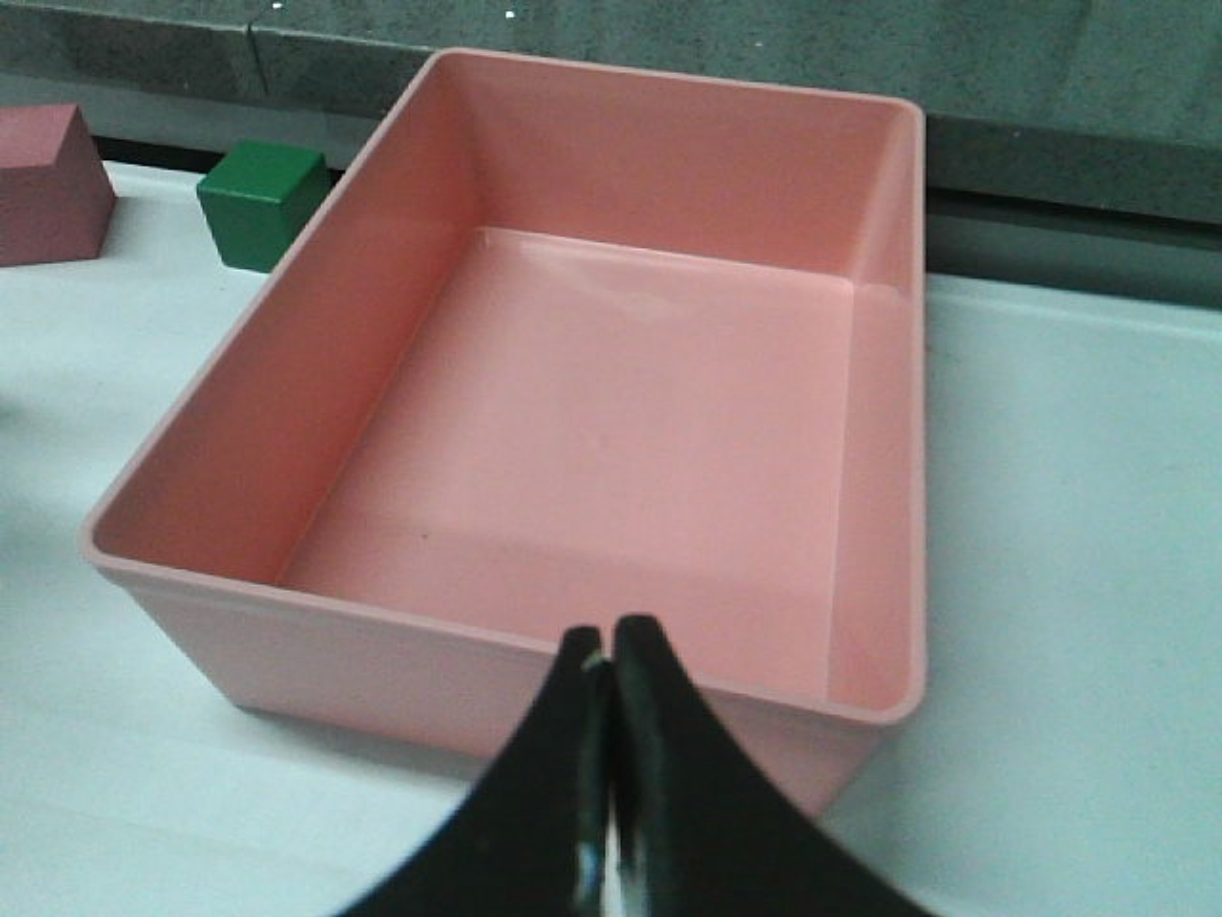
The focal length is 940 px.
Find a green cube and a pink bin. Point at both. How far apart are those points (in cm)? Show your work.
Green cube: pixel (264, 190), depth ≈ 47.9 cm
Pink bin: pixel (579, 363), depth ≈ 46.5 cm
Offset in the image plane ≈ 18.3 cm
Depth offset = 47.9 - 46.5 = 1.4 cm
Total distance = √(offset in the image plane² + depth offset²) = √(18.3² + 1.4²) = 18.4 cm
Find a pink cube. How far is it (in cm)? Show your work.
Position in the image: (58, 195)
Opposite edges: (57, 106), (57, 260)
Size in pixels = 260 - 106 = 154 px
True size ≈ 8.1 cm
Depth = focal length × true size / size in pixels = 940 × 8.1 / 154 = 49.4 cm
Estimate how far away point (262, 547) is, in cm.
36.3
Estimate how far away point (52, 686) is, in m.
0.347
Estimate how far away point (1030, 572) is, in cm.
39.1
